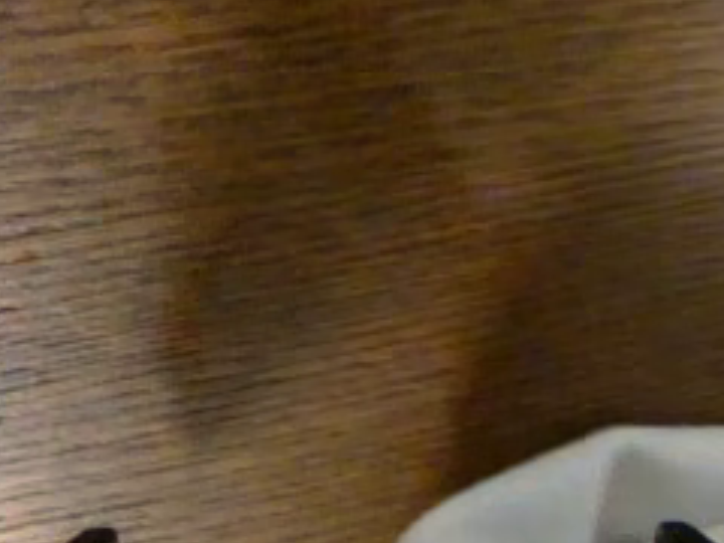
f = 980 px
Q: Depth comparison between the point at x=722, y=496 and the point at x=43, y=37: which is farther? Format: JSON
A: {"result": "point at x=722, y=496"}
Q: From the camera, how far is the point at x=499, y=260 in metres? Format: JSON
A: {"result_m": 0.103}
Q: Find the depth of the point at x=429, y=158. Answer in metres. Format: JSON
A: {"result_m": 0.096}
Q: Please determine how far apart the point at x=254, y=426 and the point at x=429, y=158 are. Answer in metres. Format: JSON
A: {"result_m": 0.036}
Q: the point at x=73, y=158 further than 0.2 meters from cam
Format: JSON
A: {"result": false}
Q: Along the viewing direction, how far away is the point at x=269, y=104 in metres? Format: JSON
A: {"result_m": 0.091}
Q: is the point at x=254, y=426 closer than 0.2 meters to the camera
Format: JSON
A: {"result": true}
